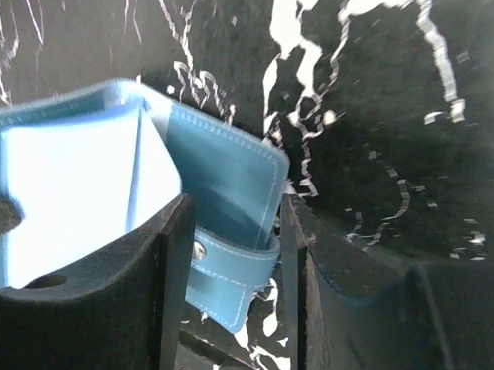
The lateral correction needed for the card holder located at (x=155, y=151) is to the left.
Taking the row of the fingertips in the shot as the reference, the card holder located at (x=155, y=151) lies above it.
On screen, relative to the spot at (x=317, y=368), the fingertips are higher.
